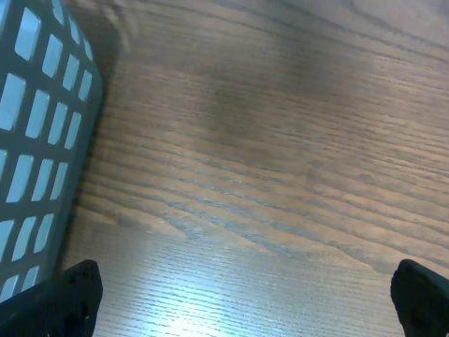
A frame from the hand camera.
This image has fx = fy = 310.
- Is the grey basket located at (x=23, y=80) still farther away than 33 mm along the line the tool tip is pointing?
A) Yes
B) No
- A)
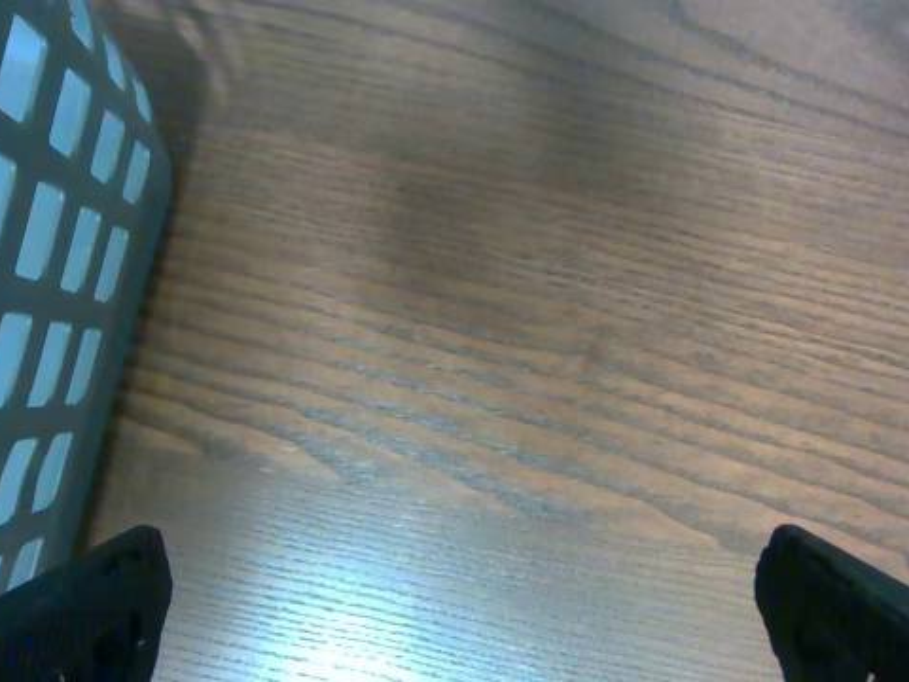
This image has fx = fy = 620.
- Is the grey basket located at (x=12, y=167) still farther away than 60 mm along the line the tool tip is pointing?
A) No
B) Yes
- B)
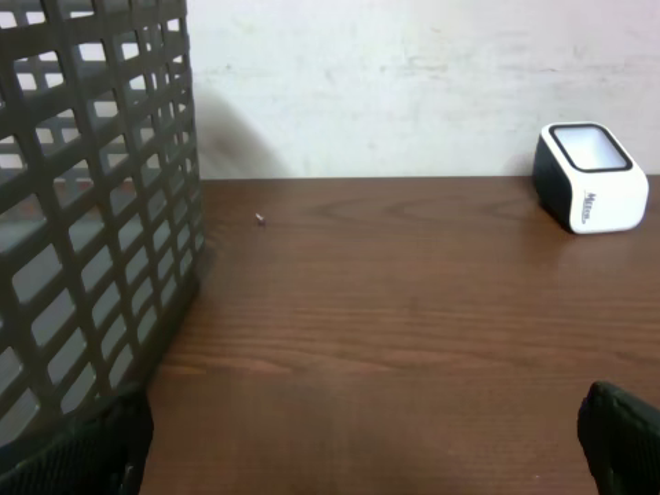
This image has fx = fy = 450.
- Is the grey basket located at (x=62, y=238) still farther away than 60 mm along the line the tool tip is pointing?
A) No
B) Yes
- B)
